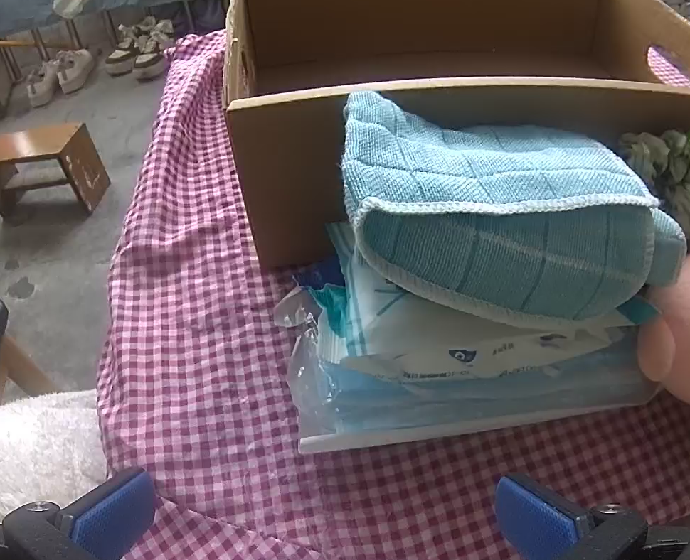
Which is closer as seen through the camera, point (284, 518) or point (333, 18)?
point (284, 518)

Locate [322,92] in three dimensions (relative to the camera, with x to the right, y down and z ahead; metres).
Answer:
(-0.010, -0.086, 0.234)

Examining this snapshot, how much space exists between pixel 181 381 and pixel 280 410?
0.184ft

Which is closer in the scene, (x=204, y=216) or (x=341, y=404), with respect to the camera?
(x=341, y=404)

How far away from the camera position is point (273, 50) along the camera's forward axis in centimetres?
46.2

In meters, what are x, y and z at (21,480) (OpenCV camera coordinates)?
(-0.188, 0.110, 0.253)

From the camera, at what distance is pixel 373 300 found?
0.679 ft

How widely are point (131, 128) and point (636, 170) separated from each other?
1.320 meters

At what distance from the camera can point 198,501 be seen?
222 mm

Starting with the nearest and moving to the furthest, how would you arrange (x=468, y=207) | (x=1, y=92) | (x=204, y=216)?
(x=468, y=207)
(x=204, y=216)
(x=1, y=92)

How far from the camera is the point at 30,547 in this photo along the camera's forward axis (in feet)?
0.218

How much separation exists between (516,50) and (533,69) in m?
0.036

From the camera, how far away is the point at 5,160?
967 millimetres

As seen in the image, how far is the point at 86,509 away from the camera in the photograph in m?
0.092

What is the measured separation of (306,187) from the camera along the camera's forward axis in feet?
0.882

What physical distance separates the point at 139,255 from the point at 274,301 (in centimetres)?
9.4

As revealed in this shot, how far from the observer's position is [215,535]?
0.697 ft

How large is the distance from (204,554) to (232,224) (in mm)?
205

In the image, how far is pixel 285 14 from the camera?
0.439m

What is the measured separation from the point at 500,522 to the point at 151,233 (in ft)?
0.900

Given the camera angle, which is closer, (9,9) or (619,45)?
(619,45)

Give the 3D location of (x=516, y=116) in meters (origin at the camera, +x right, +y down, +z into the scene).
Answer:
(0.084, -0.083, 0.249)

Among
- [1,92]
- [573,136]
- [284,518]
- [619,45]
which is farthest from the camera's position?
[1,92]
